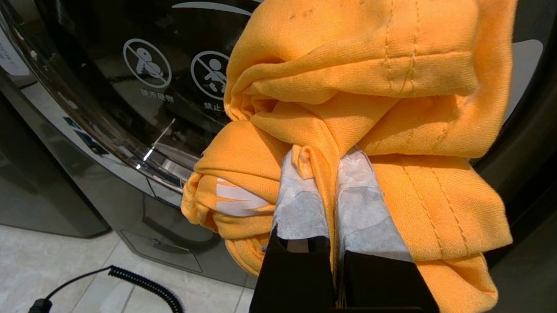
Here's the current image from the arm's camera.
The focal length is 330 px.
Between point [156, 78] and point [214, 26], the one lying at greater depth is point [156, 78].
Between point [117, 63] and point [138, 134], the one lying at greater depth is point [138, 134].
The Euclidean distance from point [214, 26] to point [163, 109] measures five inches.
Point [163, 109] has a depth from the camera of fifteen inches.
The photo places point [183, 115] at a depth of fifteen inches.
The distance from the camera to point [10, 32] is thirteen inches.
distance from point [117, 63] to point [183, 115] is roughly three inches
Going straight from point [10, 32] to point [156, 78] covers six inches.
